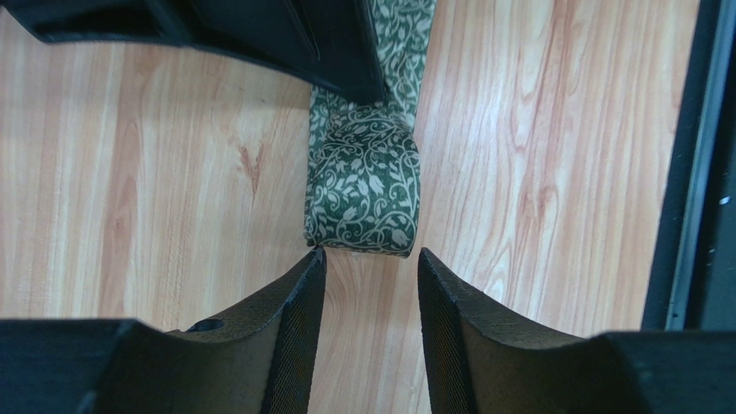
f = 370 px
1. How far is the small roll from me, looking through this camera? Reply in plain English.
Maybe 0.127 m.
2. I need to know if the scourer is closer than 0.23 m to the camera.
I don't see any scourer in this image.
